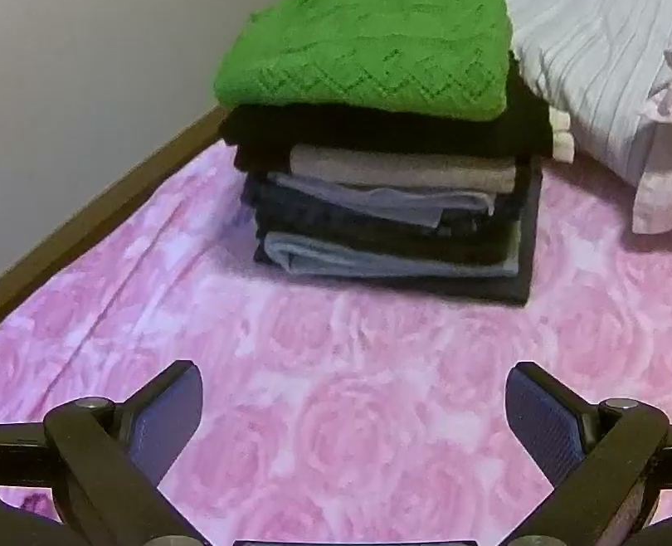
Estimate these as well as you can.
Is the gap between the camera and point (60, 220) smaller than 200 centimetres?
Yes.

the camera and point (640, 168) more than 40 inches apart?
No.

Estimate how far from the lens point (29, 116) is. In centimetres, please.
138.0

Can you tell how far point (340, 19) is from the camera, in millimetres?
532

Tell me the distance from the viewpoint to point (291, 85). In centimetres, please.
48.7

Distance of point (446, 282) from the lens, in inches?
24.4

